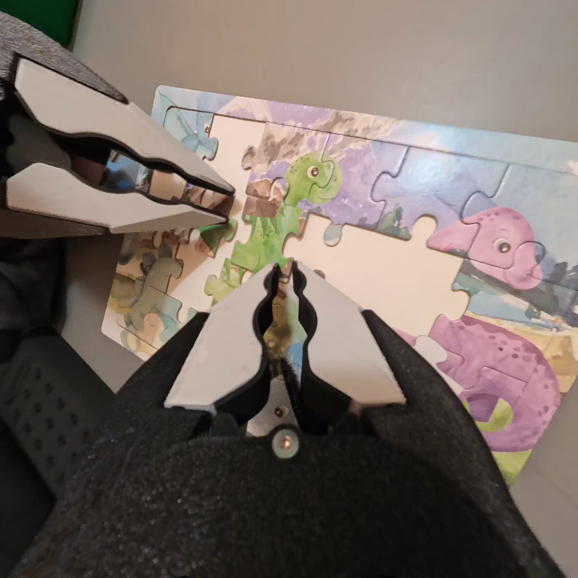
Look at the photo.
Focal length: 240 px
The straight-line distance between pixel (31, 506) and the dark sleeve @ (31, 360) is 12.3 cm.
The camera sees the dark sleeve @ (31, 360) at a depth of 23.6 cm.
Of pixel (180, 370) and pixel (316, 229), the one with the larger depth is pixel (316, 229).
The vector from pixel (377, 185) to pixel (316, 229) has a length of 4.1 cm.
In the real scene, pixel (564, 474) and pixel (12, 504) are separated by 38.0 cm, point to point.
The camera sees pixel (12, 504) at a depth of 20.2 cm.
The actual distance between pixel (277, 299) and pixel (180, 370) is close to 9.4 cm.
